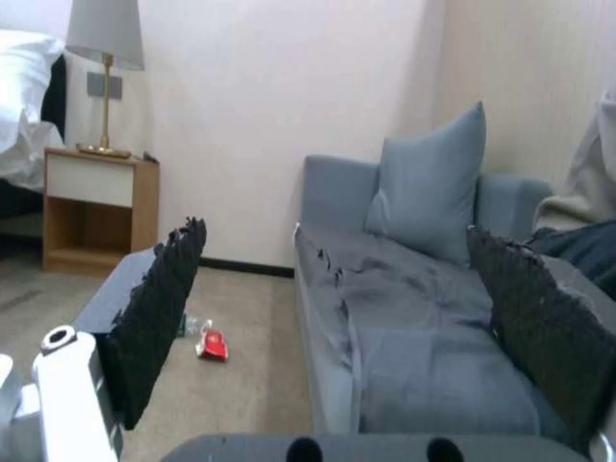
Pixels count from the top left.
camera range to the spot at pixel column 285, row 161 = 1.88 meters
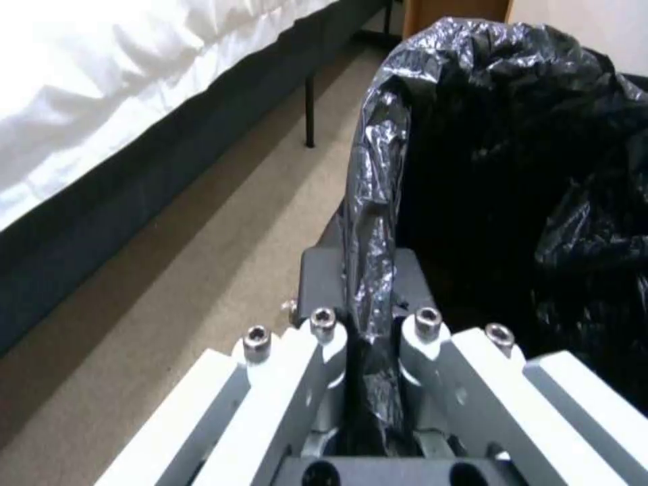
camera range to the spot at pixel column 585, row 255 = 0.18 meters
